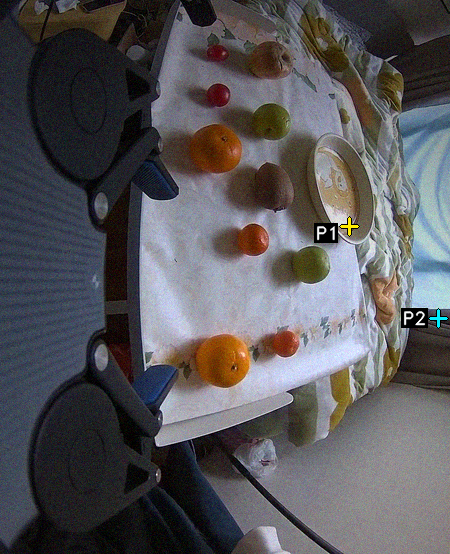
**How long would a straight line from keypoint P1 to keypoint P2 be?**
Roughly 47.4 inches.

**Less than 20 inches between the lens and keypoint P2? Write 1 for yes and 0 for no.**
0

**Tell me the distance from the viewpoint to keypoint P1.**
Roughly 17.0 inches.

